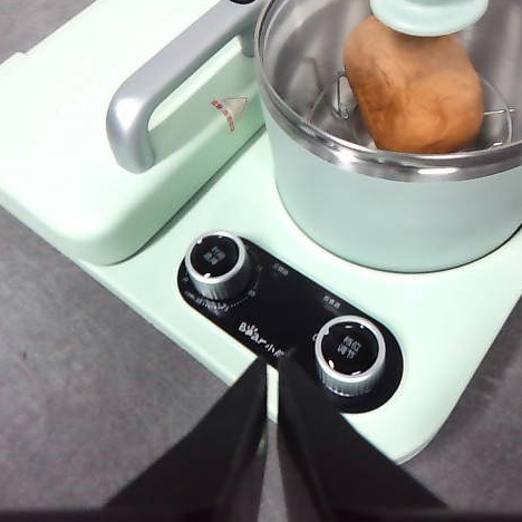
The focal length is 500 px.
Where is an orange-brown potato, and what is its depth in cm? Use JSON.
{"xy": [415, 86], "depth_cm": 23.3}
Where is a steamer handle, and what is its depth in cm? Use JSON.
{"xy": [232, 17], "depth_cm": 28.5}
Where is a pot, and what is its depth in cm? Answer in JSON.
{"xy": [386, 210], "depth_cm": 22.6}
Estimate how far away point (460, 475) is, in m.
0.270
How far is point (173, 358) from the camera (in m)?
0.322
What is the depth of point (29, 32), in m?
0.520
